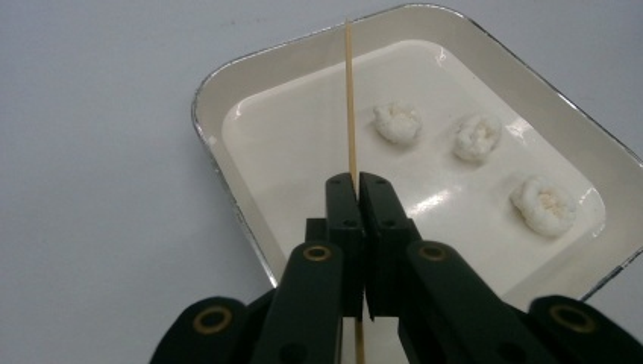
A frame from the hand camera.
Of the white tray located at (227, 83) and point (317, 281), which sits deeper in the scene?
the white tray located at (227, 83)
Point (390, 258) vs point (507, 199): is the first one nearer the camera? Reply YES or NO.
YES
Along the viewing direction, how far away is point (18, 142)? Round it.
6 inches
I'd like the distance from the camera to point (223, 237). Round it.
5 inches
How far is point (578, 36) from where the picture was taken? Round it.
8 inches
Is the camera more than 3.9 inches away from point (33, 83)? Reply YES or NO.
YES
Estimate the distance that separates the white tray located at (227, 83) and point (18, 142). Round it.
4 inches
